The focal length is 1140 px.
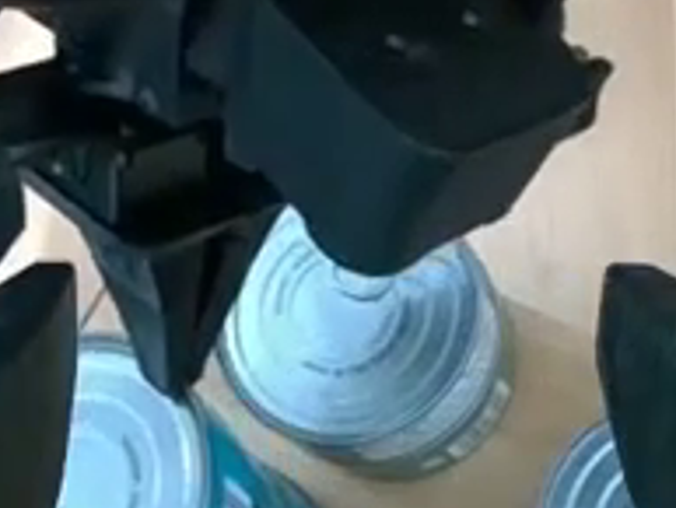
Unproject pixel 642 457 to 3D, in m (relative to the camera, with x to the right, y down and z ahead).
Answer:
(0.026, 0.017, 0.101)

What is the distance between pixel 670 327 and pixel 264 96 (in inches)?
4.53

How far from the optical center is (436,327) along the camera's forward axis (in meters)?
0.344

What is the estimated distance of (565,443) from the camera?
1.246 ft

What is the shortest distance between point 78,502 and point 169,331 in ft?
0.182

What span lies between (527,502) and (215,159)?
0.619 ft

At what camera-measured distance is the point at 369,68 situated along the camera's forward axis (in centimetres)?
18.3

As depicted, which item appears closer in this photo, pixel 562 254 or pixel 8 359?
pixel 8 359

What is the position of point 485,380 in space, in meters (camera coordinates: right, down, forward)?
(0.044, 0.037, 0.356)

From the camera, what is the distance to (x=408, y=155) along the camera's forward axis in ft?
0.577

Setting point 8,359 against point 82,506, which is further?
point 82,506

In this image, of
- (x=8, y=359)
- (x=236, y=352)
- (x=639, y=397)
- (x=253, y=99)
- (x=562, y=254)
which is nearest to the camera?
(x=8, y=359)

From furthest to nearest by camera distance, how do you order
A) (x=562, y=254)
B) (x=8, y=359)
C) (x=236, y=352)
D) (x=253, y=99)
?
(x=562, y=254), (x=236, y=352), (x=253, y=99), (x=8, y=359)

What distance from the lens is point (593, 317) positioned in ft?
1.431

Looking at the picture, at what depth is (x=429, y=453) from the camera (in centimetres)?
36.3

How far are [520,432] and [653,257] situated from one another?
0.096m

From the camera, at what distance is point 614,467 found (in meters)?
0.344

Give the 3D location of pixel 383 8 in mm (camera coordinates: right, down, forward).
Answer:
(8, -43, 195)

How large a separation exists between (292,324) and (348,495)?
0.242 feet

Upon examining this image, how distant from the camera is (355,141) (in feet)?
0.600

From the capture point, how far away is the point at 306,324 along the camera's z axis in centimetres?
35.6

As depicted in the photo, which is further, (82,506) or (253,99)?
(82,506)

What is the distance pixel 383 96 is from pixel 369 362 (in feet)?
0.577
